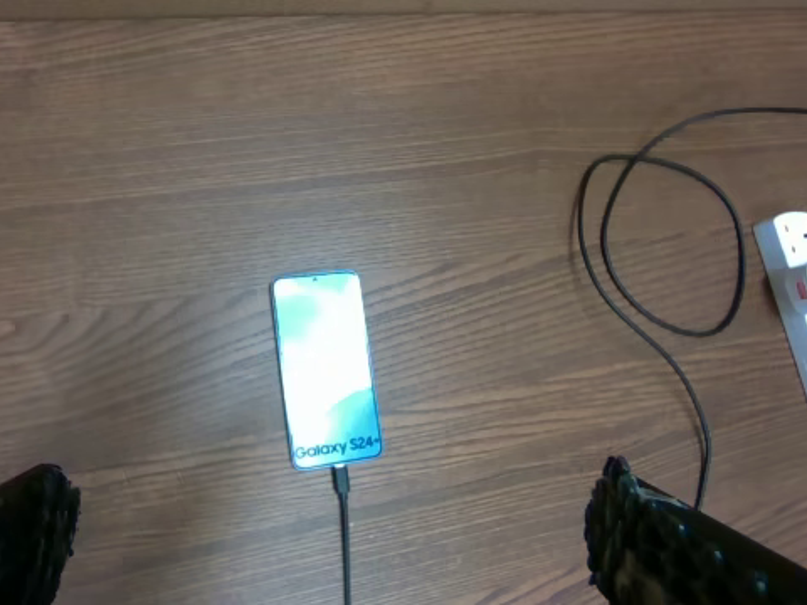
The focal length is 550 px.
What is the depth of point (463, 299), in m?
0.499
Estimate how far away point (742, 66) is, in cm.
62.6
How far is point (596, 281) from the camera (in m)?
0.531
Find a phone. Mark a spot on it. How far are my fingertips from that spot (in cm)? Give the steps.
Where the fingertips would meet: pixel (334, 497), depth: about 9.5 cm
Phone: pixel (321, 326), depth: about 45.9 cm
Forward = object depth - fingertip depth = 45.9 - 9.5 = 36.4 cm
Right of the fingertips: about -1.4 cm
Down from the fingertips: about -1.4 cm
Straight-line distance = sqrt(forward^2 + right^2 + down^2) = sqrt(36.4^2 + (-1.4)^2 + (-1.4)^2) = 36.5 cm
